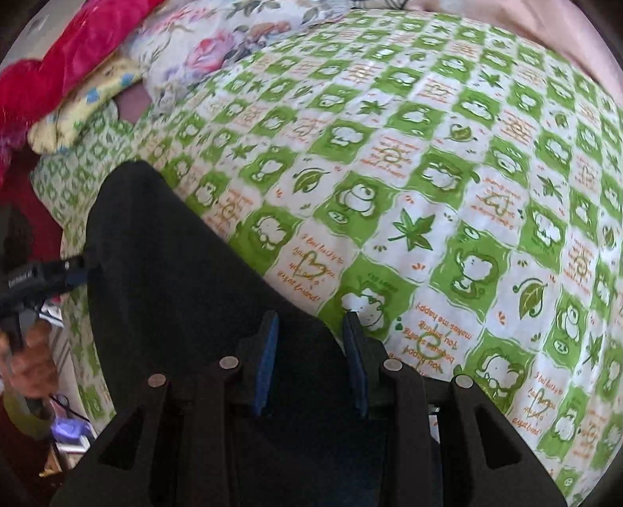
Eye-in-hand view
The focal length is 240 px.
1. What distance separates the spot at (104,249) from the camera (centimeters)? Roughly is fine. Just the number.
16
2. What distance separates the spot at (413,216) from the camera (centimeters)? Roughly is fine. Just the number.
13
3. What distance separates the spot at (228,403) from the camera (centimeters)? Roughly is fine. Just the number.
6
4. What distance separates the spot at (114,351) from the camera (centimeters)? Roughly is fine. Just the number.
12
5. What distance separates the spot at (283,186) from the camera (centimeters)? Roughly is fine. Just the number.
17
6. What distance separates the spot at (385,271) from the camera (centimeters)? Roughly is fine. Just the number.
13
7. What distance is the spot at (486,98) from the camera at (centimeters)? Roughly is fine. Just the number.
14
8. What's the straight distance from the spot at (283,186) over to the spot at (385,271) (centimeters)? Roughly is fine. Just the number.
9
